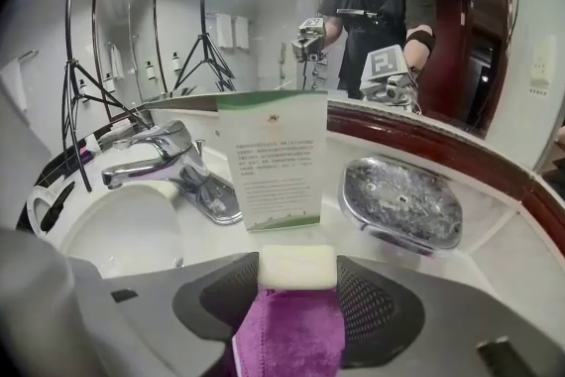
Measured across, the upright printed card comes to 9.0 centimetres.
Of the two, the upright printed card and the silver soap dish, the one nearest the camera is the silver soap dish.
